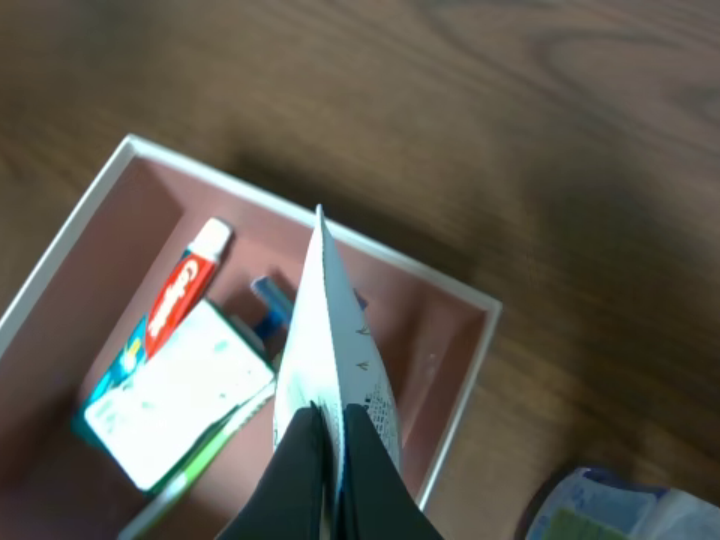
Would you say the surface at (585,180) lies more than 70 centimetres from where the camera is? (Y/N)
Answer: N
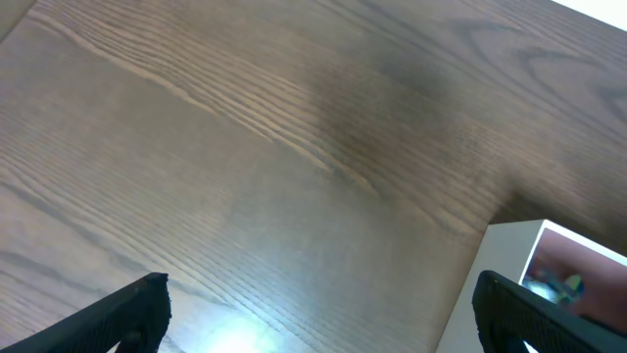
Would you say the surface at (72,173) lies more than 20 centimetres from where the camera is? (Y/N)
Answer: Y
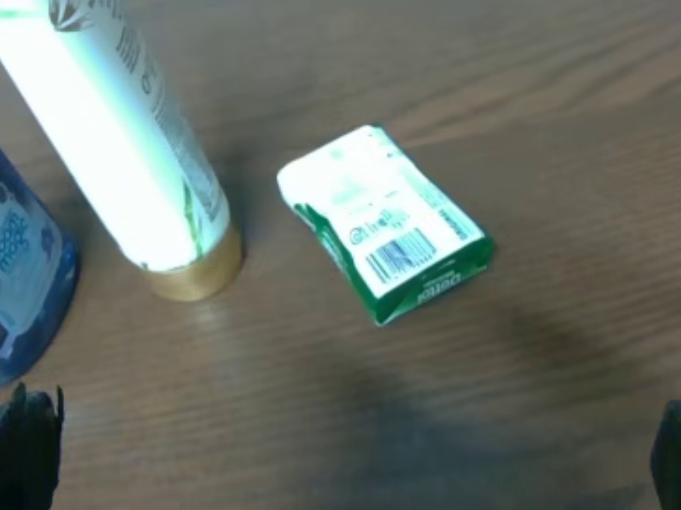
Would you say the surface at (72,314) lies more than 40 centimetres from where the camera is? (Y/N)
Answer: N
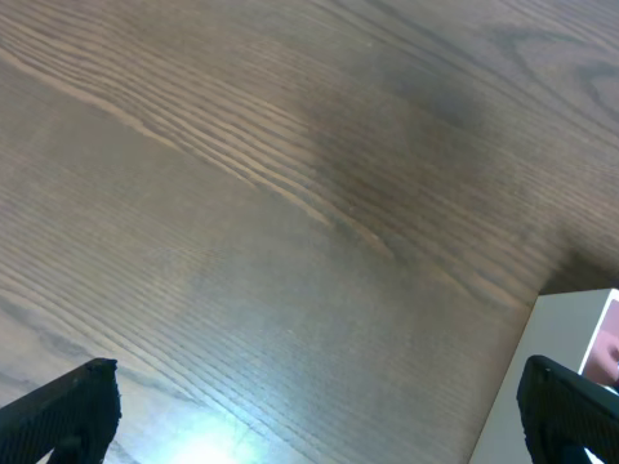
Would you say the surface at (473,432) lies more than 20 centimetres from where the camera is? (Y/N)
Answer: Y
